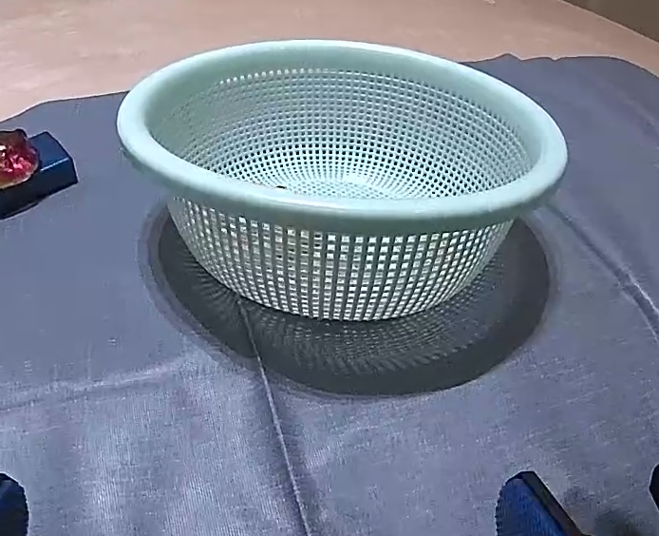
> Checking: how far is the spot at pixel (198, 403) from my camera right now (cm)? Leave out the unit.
22.2
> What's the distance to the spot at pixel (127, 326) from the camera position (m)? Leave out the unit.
0.249
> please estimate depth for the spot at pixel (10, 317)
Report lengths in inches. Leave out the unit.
9.8
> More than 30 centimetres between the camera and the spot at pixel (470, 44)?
Yes.
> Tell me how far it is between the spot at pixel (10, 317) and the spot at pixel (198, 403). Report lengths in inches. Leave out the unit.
4.3
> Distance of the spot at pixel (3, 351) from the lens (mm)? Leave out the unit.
234
